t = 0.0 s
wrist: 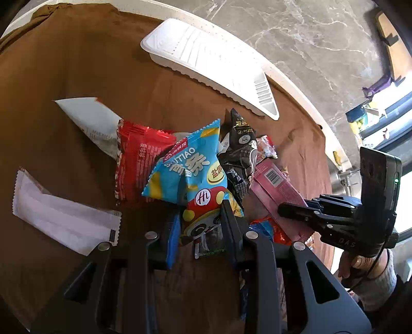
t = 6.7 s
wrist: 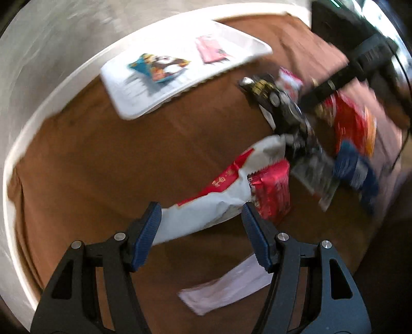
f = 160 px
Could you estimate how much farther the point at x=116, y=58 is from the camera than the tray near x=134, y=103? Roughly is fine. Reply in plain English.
The point at x=116, y=58 sits 3 cm further back.

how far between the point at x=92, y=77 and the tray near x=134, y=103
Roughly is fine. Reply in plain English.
That's roughly 14 cm.

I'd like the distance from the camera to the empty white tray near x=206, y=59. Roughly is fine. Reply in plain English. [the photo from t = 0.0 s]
Looks like 29 cm.

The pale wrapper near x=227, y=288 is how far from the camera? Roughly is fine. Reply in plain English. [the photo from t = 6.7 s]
10 cm from the camera.

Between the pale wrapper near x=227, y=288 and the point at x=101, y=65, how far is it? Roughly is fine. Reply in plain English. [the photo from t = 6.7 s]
35 cm or so.

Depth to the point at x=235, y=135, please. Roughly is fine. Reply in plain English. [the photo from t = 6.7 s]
Approximately 15 cm.

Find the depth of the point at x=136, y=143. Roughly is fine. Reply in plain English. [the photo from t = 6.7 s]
The depth is 15 cm.

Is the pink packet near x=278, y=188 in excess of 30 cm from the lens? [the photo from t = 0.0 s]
no

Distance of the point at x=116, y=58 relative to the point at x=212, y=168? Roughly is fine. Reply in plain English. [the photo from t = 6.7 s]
Roughly 25 cm in a straight line.

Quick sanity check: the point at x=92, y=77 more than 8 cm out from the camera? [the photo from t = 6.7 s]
yes

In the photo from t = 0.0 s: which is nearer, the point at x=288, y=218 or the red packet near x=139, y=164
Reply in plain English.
Should be the red packet near x=139, y=164.

